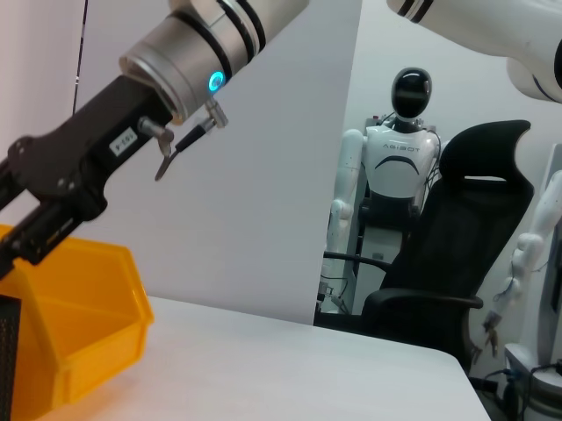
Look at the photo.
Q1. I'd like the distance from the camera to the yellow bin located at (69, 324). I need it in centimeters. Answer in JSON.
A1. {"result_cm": 49.4}

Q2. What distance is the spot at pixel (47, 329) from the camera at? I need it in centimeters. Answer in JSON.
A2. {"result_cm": 35.5}

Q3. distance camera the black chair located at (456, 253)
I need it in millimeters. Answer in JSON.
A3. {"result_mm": 1750}

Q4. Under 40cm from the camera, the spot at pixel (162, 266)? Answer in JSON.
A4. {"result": false}

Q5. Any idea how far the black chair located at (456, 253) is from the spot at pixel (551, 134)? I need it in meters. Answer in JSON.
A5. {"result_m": 1.109}

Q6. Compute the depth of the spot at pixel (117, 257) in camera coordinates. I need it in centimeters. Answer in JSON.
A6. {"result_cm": 48.6}

